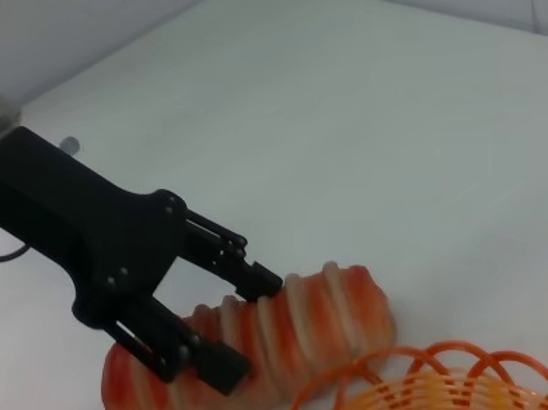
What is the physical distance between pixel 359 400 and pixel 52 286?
26.9cm

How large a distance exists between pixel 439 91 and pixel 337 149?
83 mm

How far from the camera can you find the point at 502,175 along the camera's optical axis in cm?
48.7

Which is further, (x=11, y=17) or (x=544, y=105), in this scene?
(x=11, y=17)

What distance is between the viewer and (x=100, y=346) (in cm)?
50.1

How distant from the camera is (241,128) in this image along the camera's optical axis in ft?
2.135

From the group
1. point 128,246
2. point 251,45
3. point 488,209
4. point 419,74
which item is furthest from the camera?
point 251,45

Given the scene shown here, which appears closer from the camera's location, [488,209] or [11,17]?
[488,209]

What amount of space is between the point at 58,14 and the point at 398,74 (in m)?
0.394

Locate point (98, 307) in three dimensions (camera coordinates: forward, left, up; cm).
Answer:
(33.4, 6.8, -4.0)

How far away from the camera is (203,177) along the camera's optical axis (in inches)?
24.13

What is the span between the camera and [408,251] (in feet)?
1.528

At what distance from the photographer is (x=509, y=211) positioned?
46.0cm

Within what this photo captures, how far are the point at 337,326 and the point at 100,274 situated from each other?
0.407ft

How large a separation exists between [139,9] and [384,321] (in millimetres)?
587

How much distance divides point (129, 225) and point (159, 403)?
10.0 cm

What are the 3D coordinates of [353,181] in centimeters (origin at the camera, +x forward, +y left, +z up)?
(53.7, -5.1, 1.5)

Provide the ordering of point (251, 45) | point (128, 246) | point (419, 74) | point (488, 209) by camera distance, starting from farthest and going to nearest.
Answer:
point (251, 45), point (419, 74), point (488, 209), point (128, 246)

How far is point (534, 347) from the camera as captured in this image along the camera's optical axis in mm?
383

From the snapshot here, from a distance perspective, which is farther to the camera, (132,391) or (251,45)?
(251,45)

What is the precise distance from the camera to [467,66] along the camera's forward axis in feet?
1.963

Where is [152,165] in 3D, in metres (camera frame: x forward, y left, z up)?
(0.658, 0.095, 0.031)

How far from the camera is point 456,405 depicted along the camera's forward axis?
0.361m
